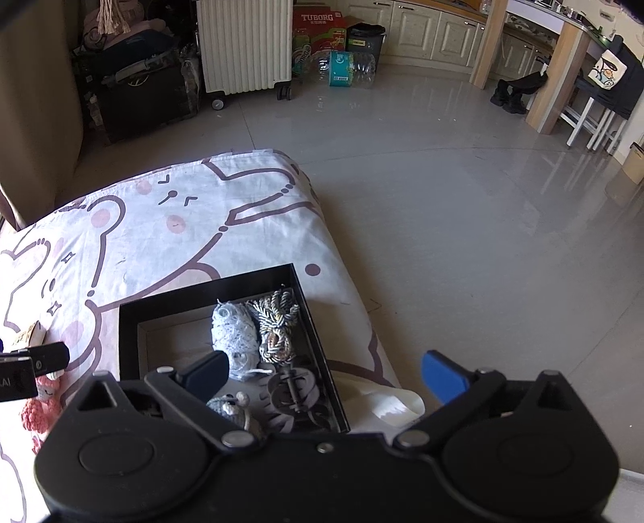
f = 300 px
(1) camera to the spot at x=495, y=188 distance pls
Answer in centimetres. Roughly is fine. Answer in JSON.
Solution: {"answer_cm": 82}
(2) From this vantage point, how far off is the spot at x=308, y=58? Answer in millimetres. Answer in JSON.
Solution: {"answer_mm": 1129}
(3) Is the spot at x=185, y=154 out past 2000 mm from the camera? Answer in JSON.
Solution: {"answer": false}
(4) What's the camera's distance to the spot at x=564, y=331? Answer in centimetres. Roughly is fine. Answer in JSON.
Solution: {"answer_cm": 55}
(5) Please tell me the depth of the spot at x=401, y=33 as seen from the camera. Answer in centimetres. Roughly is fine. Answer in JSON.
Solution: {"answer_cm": 131}
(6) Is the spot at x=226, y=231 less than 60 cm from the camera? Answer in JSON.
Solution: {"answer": true}
